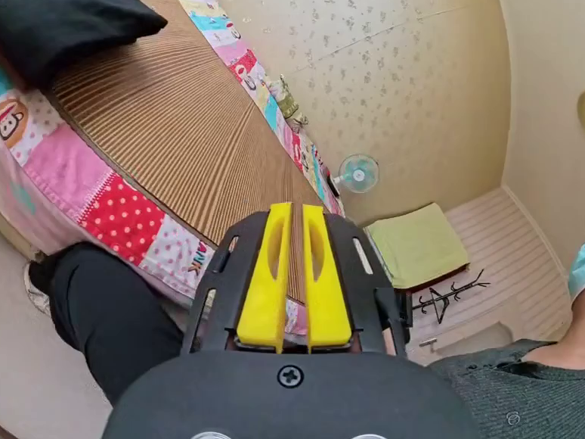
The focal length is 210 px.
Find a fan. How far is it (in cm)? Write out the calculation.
Pixel: (358, 173)
Opposite edges: (350, 190), (367, 155)
Apparent size = sqrt((367 - 350)**2 + (190 - 155)**2) = 39 px
Real size ~ 39.3 cm
Distance from the camera = focal length * real size / apparent size = 210 * 39.3 / 39 = 211.6 cm
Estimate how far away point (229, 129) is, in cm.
74.5
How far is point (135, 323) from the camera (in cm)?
25.6
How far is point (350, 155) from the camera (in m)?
2.252
